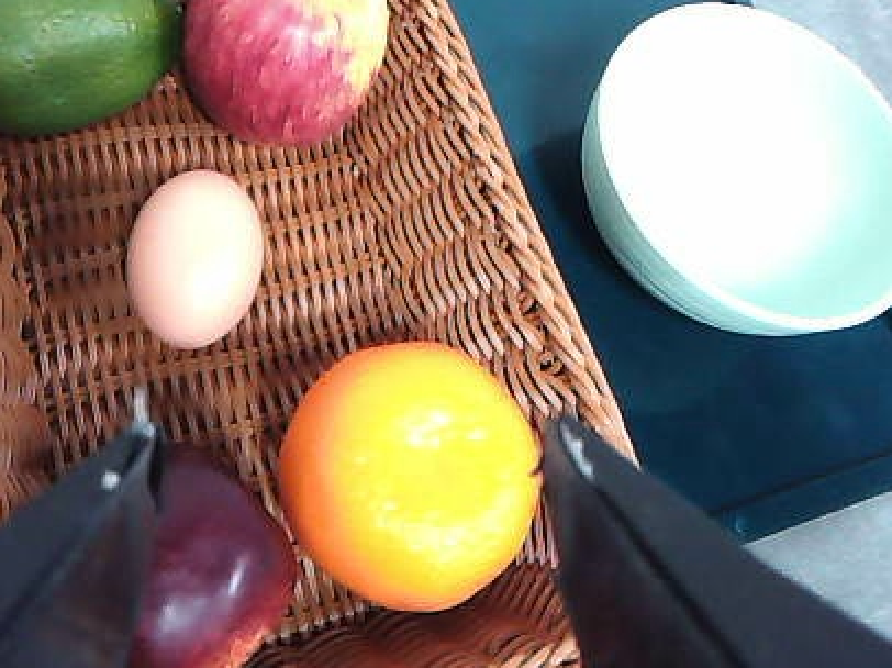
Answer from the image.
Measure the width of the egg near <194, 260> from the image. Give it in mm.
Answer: The real-world width of the egg near <194, 260> is close to 43 millimetres.
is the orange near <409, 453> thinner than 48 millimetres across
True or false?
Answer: False.
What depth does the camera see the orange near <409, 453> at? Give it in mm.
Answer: The z-distance from the camera to the orange near <409, 453> is 283 millimetres.
